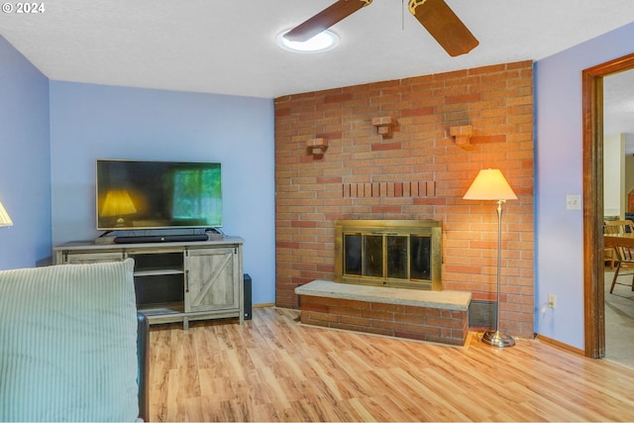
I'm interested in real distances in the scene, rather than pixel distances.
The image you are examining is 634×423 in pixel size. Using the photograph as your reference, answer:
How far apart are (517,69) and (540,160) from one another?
0.74 meters

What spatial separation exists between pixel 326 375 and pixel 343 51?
2.24 meters

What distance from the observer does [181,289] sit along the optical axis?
3.71 m

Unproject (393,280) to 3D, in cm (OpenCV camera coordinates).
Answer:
(68, 62, 339)

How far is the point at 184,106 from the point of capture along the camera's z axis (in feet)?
12.3

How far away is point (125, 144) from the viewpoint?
359 centimetres

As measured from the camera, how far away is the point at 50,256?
3.30 meters

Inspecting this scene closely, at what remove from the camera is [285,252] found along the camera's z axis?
3971 millimetres

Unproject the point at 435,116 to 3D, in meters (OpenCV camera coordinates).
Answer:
(1.03, -0.83, 3.32)

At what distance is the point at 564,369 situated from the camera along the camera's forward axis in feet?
8.14

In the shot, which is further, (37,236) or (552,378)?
(37,236)

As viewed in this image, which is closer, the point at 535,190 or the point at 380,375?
the point at 380,375

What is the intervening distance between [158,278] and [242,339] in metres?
1.13

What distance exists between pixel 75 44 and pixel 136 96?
99cm

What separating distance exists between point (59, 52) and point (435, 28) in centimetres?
265

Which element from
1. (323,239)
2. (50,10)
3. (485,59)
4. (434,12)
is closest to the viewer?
(434,12)

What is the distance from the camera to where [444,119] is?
3.28 m

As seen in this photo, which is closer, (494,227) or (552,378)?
(552,378)

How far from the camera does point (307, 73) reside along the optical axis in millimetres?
3268

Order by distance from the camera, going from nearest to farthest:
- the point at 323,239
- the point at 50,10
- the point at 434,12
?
the point at 434,12
the point at 50,10
the point at 323,239

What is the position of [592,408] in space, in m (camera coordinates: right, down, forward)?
(1.44, 1.03, 1.99)

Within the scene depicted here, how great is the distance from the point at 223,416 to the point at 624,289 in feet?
16.5

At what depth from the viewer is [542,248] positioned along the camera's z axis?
9.84ft
